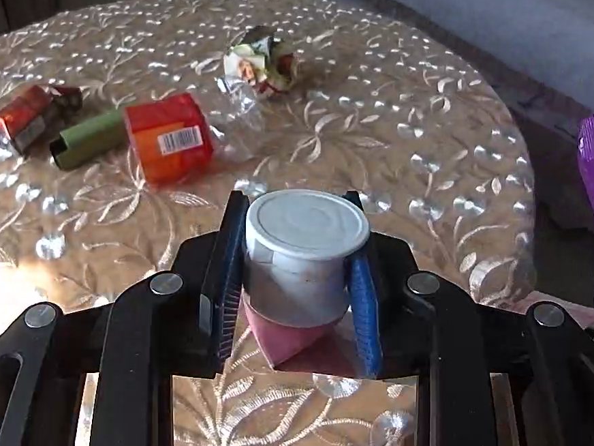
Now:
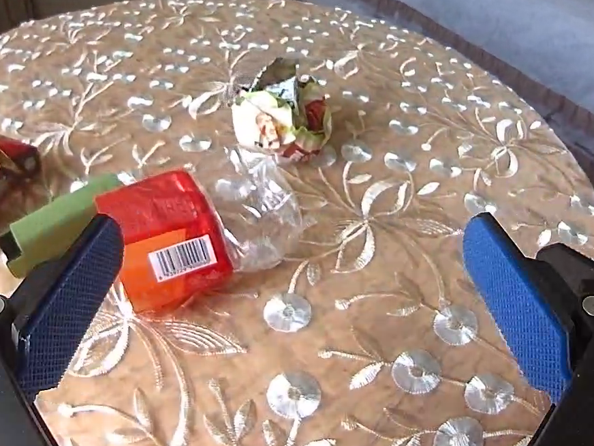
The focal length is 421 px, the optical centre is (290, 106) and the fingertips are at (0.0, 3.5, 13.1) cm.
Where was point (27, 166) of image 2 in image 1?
[72, 102]
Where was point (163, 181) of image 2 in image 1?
[171, 99]
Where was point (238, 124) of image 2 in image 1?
[226, 67]
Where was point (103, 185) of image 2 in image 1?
[129, 107]
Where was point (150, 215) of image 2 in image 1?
[160, 113]
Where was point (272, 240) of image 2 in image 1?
[246, 144]
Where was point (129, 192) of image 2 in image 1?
[147, 106]
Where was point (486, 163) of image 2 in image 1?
[422, 105]
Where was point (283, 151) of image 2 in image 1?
[258, 87]
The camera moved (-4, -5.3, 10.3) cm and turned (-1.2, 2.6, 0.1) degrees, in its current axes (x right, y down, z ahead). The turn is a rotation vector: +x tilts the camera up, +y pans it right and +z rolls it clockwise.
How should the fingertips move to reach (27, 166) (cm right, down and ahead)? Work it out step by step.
Match in image 1: (72, 102)
Lens distortion: too large to triangulate
Depth by eye ~ 24.9 cm
Right of the camera ~ -18.3 cm
Down from the camera ~ 4.2 cm
Offset = (right, down, depth) - fingertips = (-18.3, 4.2, 24.9) - (0.0, 3.5, 13.1) = (-18.3, 0.7, 11.8) cm
Between the fingers? no
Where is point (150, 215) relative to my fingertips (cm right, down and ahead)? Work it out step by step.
Match in image 1: (160, 113)
Lens distortion: small
Without the rotation = (160, 113) rotated by (1.2, -2.6, -0.1) degrees = (139, 104)
Parallax in y = 104 - 215 = -111 px
Pixels from centre = 104 - 106 = -2 px
Depth = (focal length * move down - pixels from centre * move ahead) / parallax = (421 * (-5.3) - (-2) * 10.3) / (-111) = (-2231.3 - (-20.6)) / (-111) = -2210.7 / (-111) = 19.9 cm
Right of the camera ~ -7.1 cm
Down from the camera ~ 5.5 cm
Offset = (right, down, depth) - fingertips = (-7.1, 5.5, 19.9) - (0.0, 3.5, 13.1) = (-7.1, 2.0, 6.8) cm
Between the fingers? no
